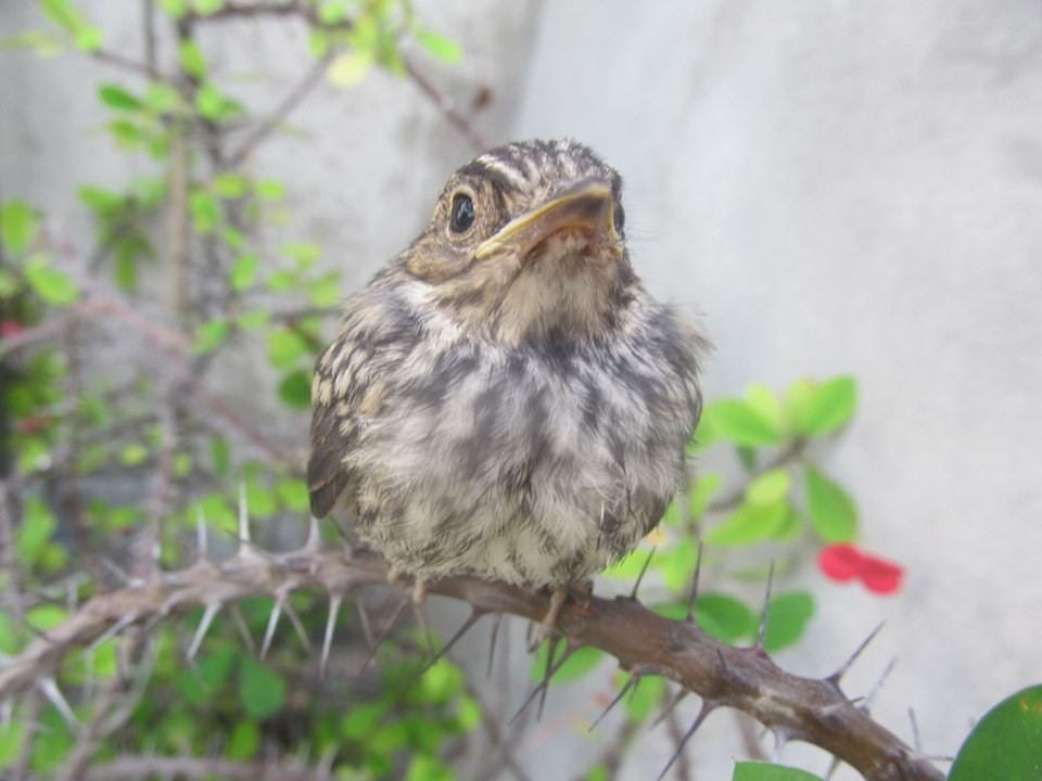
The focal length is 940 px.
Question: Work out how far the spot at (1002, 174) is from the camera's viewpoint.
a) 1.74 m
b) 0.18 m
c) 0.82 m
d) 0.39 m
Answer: b) 0.18 m

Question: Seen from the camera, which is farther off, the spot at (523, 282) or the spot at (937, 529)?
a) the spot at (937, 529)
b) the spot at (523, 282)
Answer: a) the spot at (937, 529)

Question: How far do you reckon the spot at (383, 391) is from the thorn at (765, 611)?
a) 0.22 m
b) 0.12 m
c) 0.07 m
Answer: c) 0.07 m

